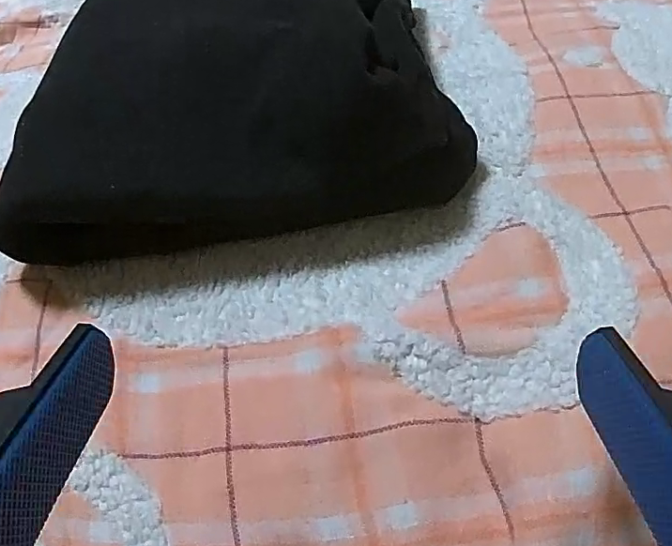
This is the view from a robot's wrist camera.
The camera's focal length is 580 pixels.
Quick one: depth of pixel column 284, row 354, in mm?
approx. 199 mm
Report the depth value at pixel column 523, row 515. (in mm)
approx. 154 mm
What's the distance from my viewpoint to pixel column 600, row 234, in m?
approx. 0.204 m
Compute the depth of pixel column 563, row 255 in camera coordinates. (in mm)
approx. 201 mm
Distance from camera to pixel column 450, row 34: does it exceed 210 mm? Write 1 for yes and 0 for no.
1
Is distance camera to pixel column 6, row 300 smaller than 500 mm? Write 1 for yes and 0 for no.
1
